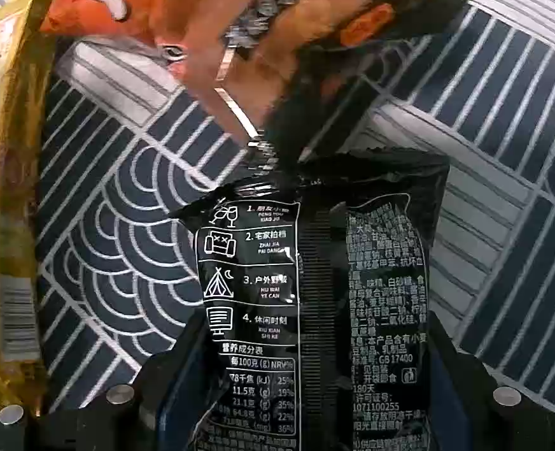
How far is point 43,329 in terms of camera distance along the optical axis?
5.52 inches

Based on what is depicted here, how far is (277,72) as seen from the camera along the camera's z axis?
0.318ft

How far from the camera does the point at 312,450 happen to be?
0.088m

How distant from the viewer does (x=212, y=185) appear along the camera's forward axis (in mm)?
151

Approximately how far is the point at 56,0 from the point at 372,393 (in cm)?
19.1

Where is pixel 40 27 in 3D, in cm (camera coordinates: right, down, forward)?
(-11.8, -9.5, 14.9)

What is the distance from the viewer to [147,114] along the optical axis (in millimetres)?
160

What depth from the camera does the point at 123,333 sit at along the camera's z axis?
0.452ft

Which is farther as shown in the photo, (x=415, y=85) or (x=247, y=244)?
(x=415, y=85)

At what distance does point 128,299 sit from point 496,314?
0.137 metres

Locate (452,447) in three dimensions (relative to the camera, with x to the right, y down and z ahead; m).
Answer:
(0.036, 0.048, 0.069)

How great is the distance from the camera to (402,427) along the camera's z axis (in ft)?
0.284

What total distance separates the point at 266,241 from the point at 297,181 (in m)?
0.020

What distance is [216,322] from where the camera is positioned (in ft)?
0.335

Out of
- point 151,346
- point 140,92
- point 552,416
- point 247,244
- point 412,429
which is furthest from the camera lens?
point 140,92

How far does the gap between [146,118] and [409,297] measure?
12.8cm

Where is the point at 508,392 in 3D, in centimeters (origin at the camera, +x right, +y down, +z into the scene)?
(5.0, 3.7, 7.0)

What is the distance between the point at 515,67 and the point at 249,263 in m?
0.145

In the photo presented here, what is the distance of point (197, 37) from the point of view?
96 millimetres

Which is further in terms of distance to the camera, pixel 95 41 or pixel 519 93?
pixel 95 41

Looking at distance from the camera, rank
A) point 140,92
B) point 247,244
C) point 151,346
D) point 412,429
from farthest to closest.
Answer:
point 140,92, point 151,346, point 247,244, point 412,429

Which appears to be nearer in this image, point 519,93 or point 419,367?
point 419,367
